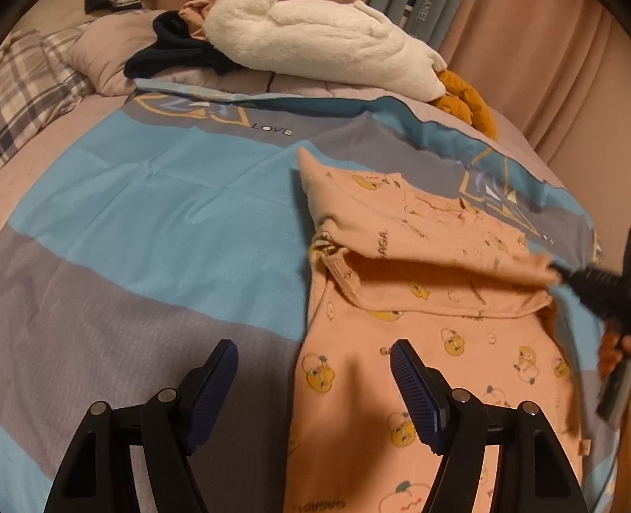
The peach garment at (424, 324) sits 19.2 cm from the camera.
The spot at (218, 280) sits 17.8 cm from the camera.
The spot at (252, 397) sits 13.3 cm from the camera.
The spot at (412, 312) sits 19.7 cm from the camera.
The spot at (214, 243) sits 19.8 cm from the camera.
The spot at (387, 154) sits 38.1 cm from the camera.
